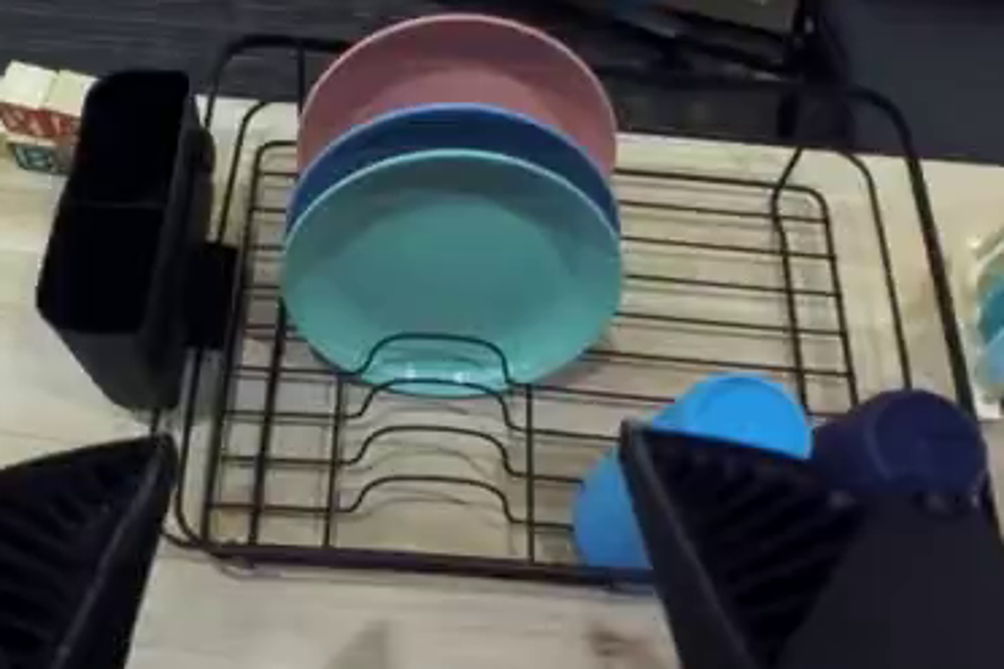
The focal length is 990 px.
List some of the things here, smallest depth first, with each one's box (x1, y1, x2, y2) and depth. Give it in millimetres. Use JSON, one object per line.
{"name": "light blue cup", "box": [572, 375, 812, 569], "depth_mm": 405}
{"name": "dark blue cup", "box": [810, 391, 988, 496], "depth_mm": 405}
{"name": "blue plate", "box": [286, 103, 621, 229], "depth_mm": 464}
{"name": "pink plate", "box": [300, 13, 615, 173], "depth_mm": 507}
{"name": "blue plate", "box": [283, 151, 621, 397], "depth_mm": 527}
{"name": "black utensil holder", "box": [35, 70, 235, 410], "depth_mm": 539}
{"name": "wooden letter block", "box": [43, 70, 89, 140], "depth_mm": 583}
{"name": "wooden letter block", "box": [8, 138, 65, 175], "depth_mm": 617}
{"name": "black dish rack", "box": [154, 35, 953, 585], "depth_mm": 624}

